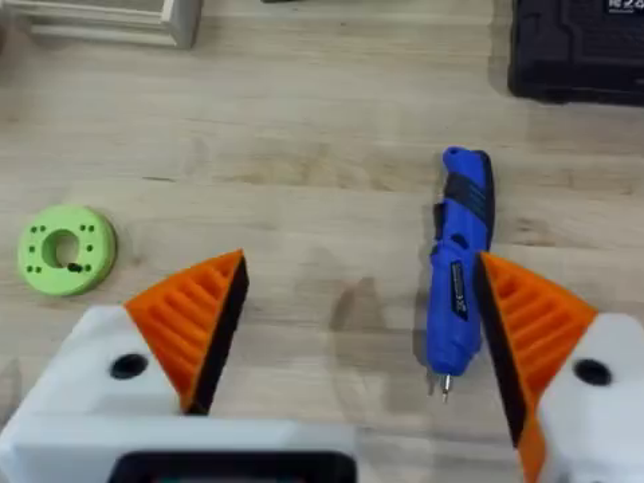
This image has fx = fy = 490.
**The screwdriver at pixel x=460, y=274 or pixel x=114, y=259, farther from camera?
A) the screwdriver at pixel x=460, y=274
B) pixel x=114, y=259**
B)

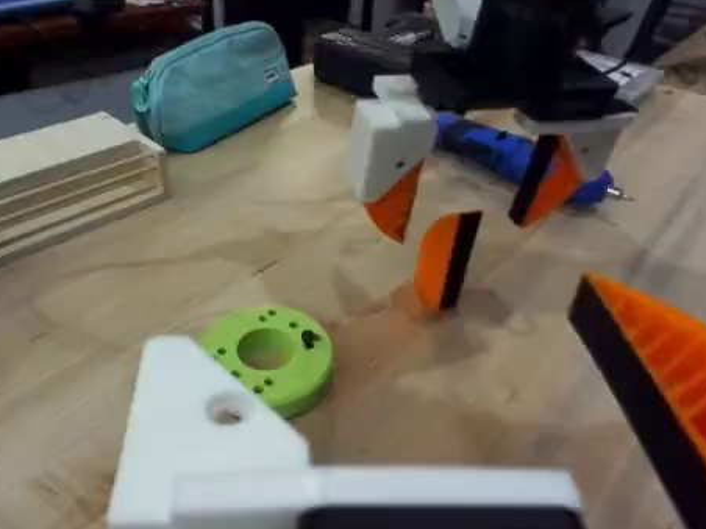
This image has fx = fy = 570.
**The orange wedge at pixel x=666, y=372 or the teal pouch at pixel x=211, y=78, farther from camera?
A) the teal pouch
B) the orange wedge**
A)

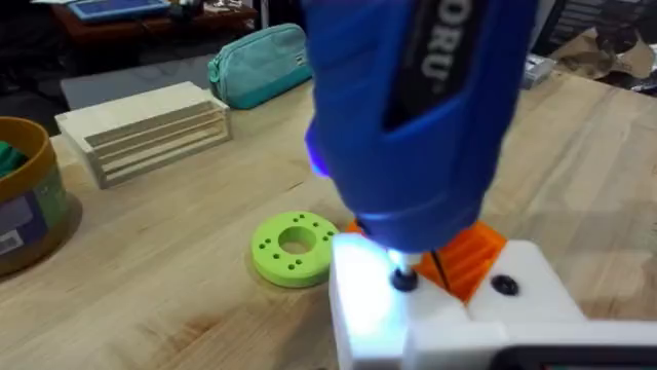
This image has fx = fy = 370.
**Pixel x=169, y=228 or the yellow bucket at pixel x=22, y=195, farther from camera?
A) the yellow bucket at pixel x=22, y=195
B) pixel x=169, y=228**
B)

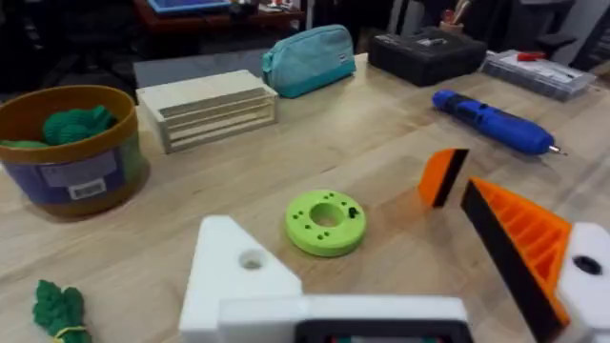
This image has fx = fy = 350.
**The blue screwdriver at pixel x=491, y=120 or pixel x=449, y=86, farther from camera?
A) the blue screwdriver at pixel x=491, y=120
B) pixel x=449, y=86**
B)

